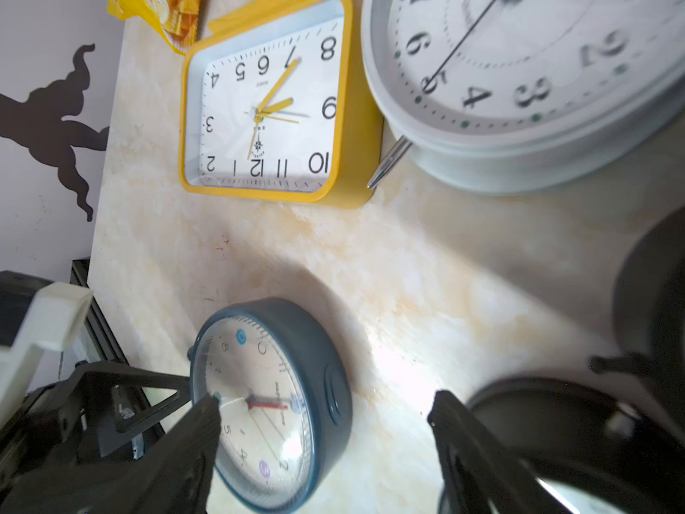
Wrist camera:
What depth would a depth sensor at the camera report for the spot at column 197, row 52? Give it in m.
About 0.208 metres.
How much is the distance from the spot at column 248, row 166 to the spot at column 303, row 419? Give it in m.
About 0.158 metres, straight-line.
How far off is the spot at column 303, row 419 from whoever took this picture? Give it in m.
About 0.161 metres.
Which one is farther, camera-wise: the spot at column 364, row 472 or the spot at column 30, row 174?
That's the spot at column 30, row 174.
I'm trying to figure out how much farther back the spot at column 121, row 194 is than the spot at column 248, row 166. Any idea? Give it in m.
The spot at column 121, row 194 is 0.151 metres farther back.
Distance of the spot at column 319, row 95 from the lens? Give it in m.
I'd say 0.165 metres.
